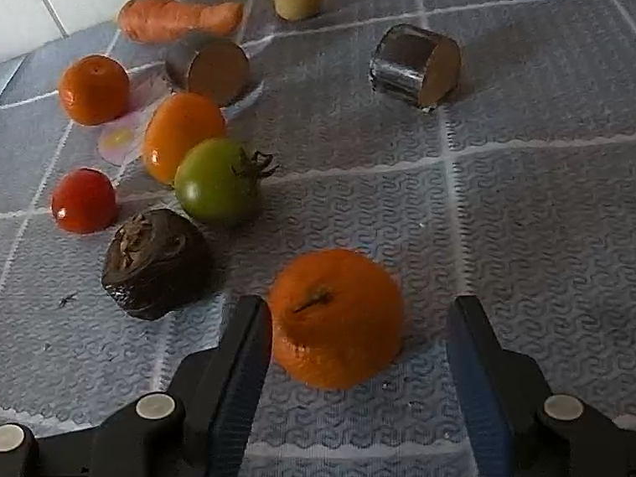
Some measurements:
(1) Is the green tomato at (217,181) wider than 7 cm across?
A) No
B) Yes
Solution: A
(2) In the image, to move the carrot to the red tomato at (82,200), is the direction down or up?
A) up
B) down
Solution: B
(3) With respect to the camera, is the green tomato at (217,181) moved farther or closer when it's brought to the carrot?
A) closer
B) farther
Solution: B
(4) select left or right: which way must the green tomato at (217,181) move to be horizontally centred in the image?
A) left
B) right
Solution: B
